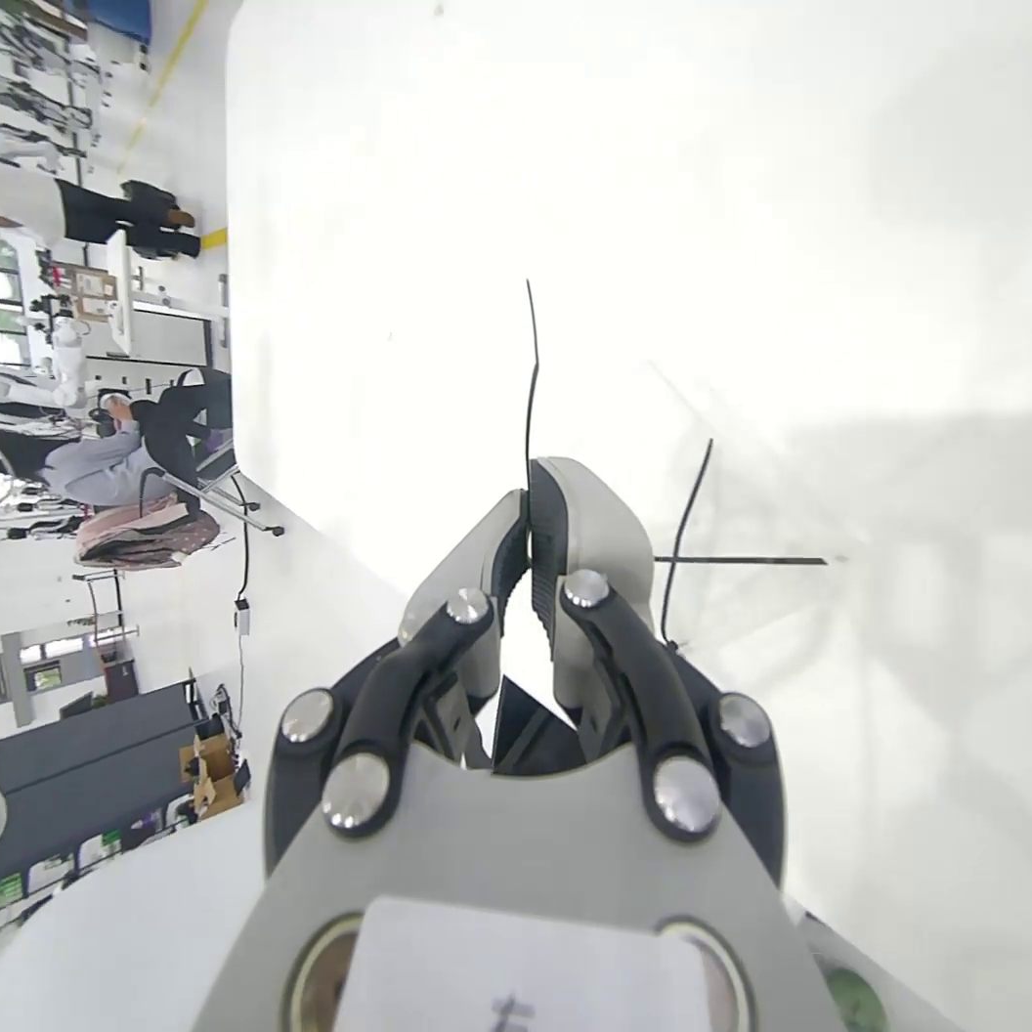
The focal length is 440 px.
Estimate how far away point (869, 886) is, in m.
0.154
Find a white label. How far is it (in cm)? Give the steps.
Pixel: (427, 966)
Edge pixels: (352, 964), (702, 964)
Apparent size = 702 − 352 = 350 px
True size ≈ 3.6 cm
Depth = focal length × true size ÷ apparent size = 440 × 3.6 ÷ 350 = 4.5 cm
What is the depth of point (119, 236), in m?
2.220
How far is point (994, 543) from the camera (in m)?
0.126
